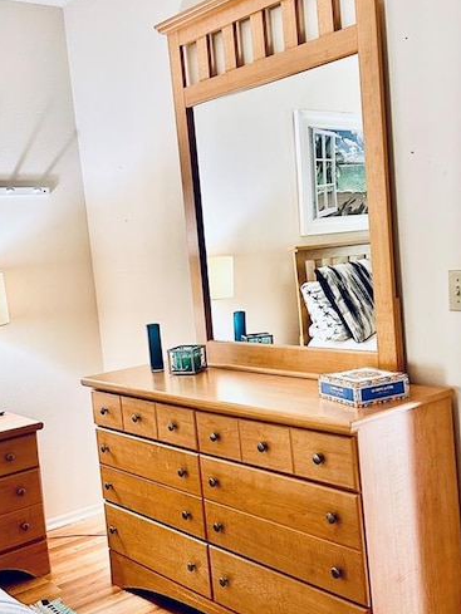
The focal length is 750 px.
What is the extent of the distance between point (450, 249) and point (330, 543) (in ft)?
3.04

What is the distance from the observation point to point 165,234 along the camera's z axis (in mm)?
3451

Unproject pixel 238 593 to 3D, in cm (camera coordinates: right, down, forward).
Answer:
(3, 96, 248)

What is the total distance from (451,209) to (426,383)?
21.7 inches

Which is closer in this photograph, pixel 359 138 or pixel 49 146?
pixel 359 138

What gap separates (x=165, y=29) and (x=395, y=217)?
1.38 m

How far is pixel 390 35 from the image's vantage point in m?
2.29

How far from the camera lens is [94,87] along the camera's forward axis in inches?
149

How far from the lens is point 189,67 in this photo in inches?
121

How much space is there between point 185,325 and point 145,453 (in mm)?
738

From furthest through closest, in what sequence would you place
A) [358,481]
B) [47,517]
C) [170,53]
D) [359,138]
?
[47,517]
[170,53]
[359,138]
[358,481]

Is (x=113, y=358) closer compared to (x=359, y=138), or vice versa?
(x=359, y=138)

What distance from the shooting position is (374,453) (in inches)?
79.3

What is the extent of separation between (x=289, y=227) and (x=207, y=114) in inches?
25.3

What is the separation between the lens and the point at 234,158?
2.95m

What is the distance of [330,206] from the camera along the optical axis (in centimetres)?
253

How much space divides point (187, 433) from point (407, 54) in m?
1.43

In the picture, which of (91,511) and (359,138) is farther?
(91,511)

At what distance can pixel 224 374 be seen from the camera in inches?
115

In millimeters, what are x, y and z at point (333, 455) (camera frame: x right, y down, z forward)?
(285, 409, 2041)

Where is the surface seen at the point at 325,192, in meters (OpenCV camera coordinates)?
(0.33, -0.39, 2.54)

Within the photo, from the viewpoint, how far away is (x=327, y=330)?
2.62 meters

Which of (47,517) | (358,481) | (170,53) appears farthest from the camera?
(47,517)
